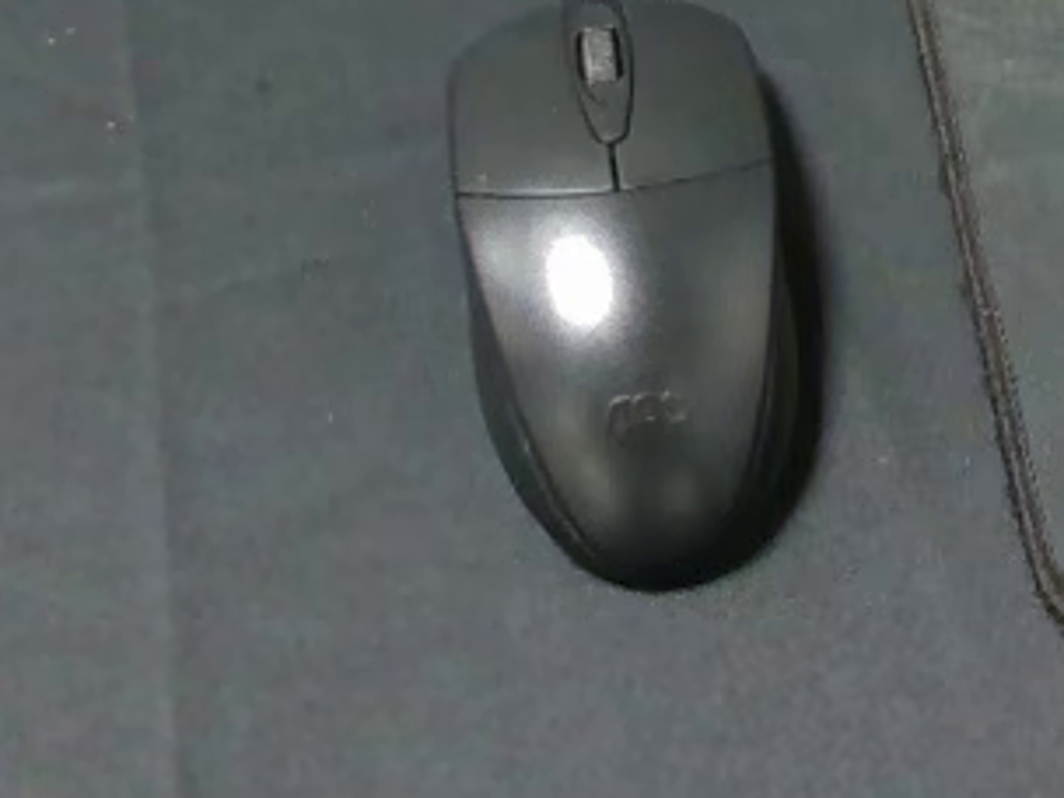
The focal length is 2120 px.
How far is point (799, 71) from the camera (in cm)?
41.5
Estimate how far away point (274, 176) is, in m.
0.402
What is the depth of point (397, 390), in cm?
37.8
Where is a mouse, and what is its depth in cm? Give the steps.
Location: (607, 113)
Opposite edges: (469, 308), (786, 272)
Apparent size = √((786 − 469)² + (308 − 272)²) = 319 px
Real size ≈ 5.4 cm
Distance from the camera = focal length × real size ÷ apparent size = 2120 × 5.4 ÷ 319 = 35.9 cm
